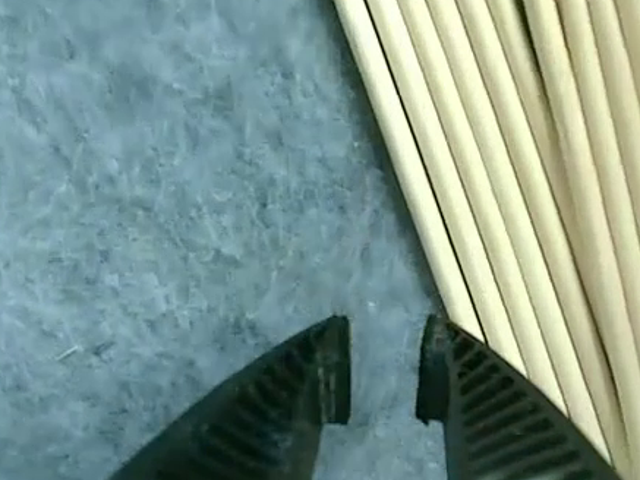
The distance between the lens and the point at (501, 407) is ten centimetres.
The point at (491, 366) lies at roughly eleven centimetres from the camera.
Along the camera's viewing axis, the point at (456, 37) is thirteen centimetres out.
Measured from the camera, the point at (555, 328) is fourteen centimetres away.
